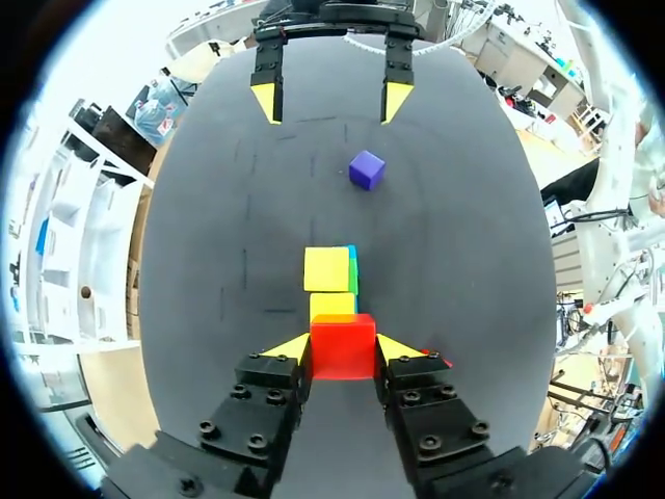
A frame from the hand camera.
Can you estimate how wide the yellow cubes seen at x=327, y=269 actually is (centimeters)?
3.0 cm

